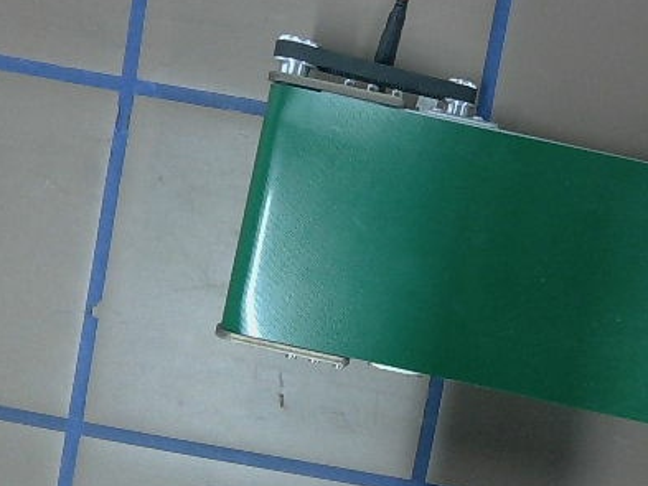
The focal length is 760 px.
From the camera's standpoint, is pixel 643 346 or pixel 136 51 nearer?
pixel 643 346

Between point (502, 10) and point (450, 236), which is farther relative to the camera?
point (502, 10)

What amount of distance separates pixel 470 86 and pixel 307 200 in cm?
12.4

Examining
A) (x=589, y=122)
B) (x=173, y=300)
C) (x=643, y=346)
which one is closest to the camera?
(x=643, y=346)

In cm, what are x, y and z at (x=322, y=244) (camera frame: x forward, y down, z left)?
(44.6, 0.1, 0.1)

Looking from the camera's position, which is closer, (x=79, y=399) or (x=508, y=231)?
(x=508, y=231)

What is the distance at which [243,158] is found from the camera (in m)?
0.520

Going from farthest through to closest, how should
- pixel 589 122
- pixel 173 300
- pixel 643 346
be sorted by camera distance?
pixel 173 300 > pixel 589 122 > pixel 643 346

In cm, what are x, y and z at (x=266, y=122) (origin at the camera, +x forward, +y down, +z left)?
(44.8, -7.0, 3.3)

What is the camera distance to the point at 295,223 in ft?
1.466

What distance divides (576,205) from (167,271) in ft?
0.898

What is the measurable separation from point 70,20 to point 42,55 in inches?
1.18

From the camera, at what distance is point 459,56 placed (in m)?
0.500

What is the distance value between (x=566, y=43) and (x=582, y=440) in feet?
0.880

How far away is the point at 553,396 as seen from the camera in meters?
0.437

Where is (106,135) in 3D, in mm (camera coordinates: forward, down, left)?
(529, -72, 146)

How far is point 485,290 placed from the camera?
0.438 meters

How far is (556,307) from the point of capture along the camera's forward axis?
0.434 meters

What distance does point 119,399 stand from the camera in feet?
1.777

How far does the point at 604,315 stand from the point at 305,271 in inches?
6.89

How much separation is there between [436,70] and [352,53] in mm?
57

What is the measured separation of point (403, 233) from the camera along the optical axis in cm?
44.1

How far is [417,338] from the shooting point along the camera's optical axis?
443 millimetres
